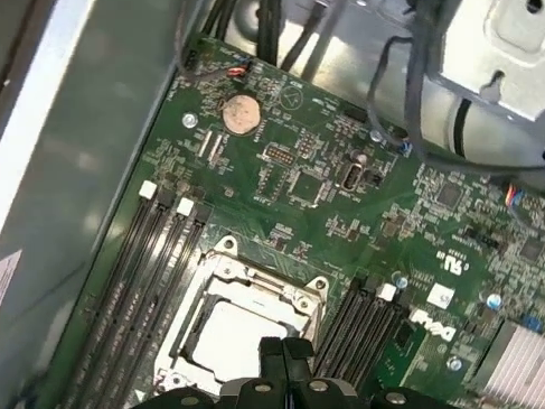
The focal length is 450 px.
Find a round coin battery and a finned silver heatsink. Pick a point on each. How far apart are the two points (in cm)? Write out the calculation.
Round coin battery: at (238, 113), depth ≈ 23.3 cm
Finned silver heatsink: at (533, 371), depth ≈ 25.1 cm
Difference in the image plane ≈ 22.1 cm
Depth difference = 25.1 - 23.3 = 1.8 cm
Total distance = √(difference in the image plane² + depth difference²) = √(22.1² + 1.8²) = 22.2 cm
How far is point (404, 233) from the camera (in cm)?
24.9
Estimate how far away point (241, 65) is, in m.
0.217
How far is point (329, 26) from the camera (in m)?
0.249
